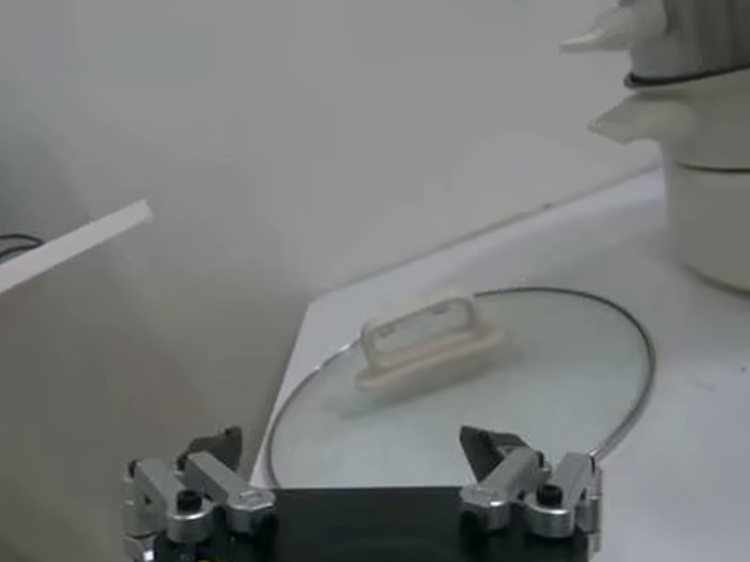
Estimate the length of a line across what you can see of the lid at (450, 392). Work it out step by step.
Actual span ≈ 29.0 cm
Edges: (273, 428), (654, 352)
Apparent span = sqrt((654 - 273)^2 + (428 - 352)^2) = 389 px
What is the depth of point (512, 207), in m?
0.69
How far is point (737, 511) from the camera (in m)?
0.23
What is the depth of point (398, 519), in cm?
15.6
